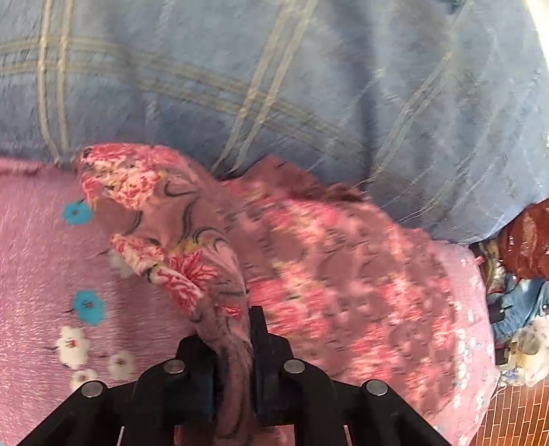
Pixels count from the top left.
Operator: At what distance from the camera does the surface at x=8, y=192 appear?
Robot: 12.8 centimeters
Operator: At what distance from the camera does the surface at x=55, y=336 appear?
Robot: 11.3 centimeters
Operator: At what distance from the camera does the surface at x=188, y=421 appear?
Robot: 5.6 centimeters
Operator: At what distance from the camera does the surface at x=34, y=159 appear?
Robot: 14.9 centimeters
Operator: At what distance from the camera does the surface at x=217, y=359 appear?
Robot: 7.7 centimeters
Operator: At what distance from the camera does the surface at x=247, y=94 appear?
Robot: 17.7 centimeters
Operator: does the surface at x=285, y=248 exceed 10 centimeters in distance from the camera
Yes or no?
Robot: yes
